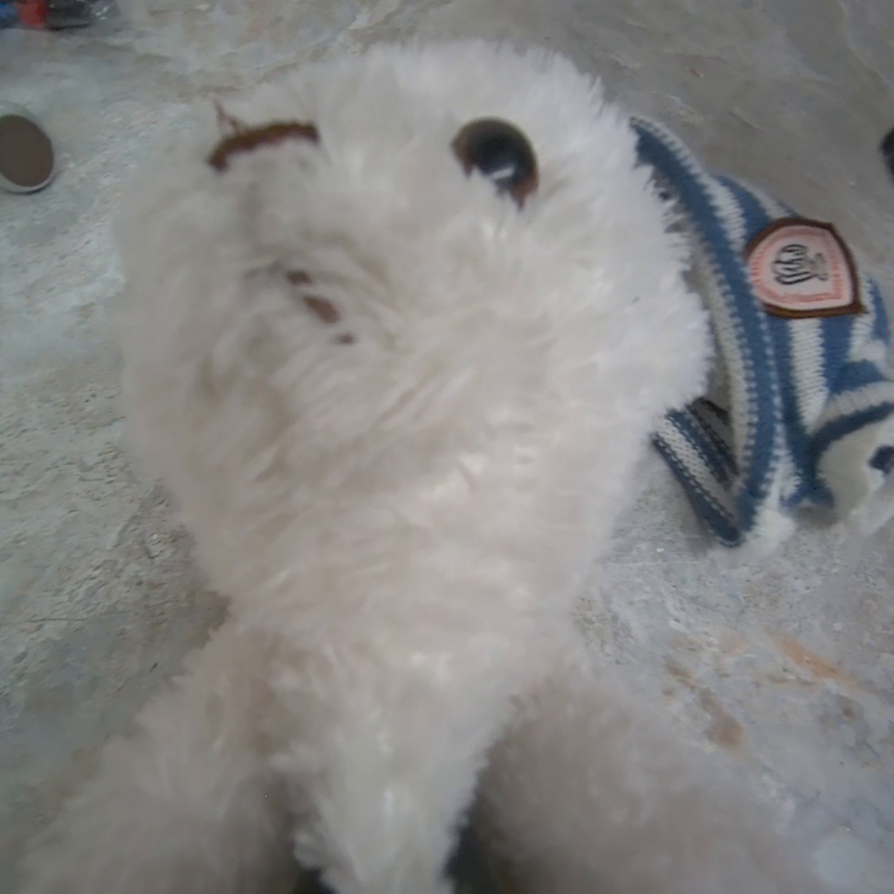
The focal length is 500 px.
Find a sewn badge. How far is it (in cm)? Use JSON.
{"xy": [799, 255], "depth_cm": 16.5}
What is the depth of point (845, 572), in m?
0.19
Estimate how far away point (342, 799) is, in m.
0.06
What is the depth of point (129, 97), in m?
0.24
